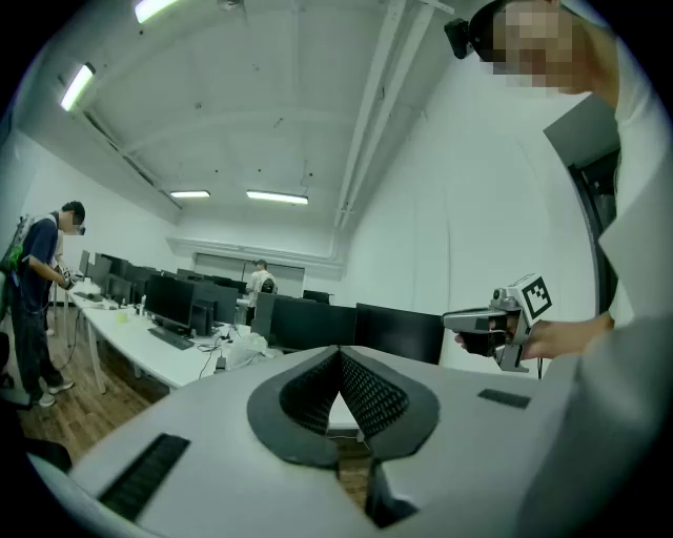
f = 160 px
Measured from the camera, the farther of the spot at pixel column 311, row 219 and the spot at pixel column 391, row 166 is the spot at pixel column 311, row 219.
Measured from the camera, the farther of the spot at pixel column 222, row 163 and the spot at pixel column 244, row 176 is the spot at pixel column 244, row 176.
Measured from the camera, the farther of the spot at pixel column 272, row 165 and the spot at pixel column 252, row 323 is the spot at pixel column 272, row 165.
